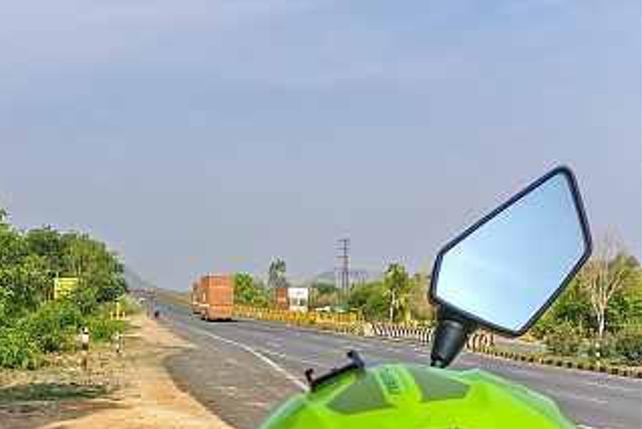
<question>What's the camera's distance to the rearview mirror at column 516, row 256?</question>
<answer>113.5 cm</answer>
